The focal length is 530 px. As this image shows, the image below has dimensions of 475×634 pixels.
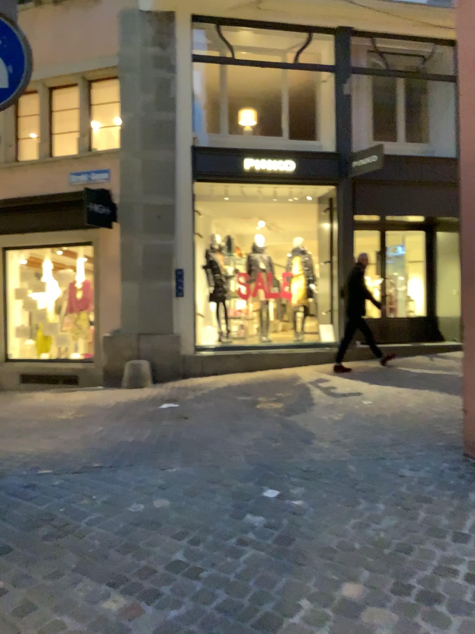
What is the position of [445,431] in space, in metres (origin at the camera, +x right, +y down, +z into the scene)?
(1.50, 0.87, 3.83)

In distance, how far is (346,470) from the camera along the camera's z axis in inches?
129

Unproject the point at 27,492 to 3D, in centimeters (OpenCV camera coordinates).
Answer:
(-124, 108, 316)

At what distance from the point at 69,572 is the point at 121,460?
1.45 m

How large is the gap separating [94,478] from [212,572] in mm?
1432

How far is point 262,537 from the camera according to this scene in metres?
2.42

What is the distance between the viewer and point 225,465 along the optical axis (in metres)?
3.46

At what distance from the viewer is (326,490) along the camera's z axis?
9.71 ft

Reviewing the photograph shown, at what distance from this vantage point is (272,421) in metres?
4.62

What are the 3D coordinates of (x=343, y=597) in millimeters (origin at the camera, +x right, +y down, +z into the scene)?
(393, 1049, 1955)

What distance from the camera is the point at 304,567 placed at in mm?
2162

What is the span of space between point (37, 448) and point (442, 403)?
130 inches

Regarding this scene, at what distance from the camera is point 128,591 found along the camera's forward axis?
2.10 meters

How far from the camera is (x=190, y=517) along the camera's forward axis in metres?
2.67

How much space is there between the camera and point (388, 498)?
9.24 feet
